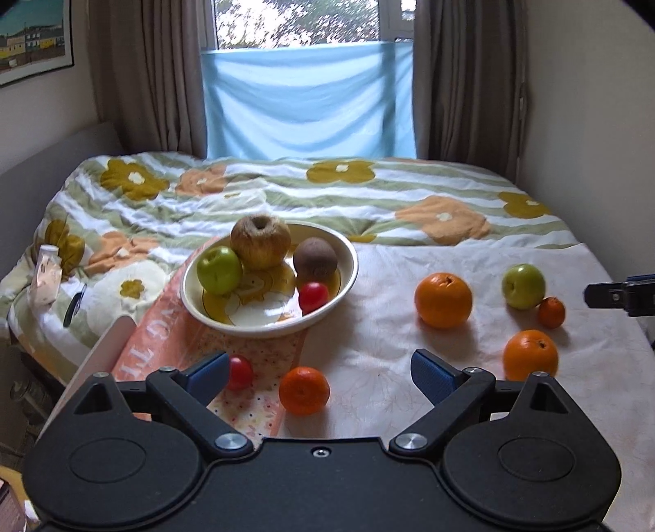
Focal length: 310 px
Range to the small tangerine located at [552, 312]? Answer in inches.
10.4 in
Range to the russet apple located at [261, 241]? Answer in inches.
13.1 in
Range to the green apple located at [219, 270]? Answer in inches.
12.4 in
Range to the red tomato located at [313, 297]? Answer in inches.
11.7 in
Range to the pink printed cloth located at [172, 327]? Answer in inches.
12.2 in
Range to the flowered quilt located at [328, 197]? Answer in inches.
38.1 in
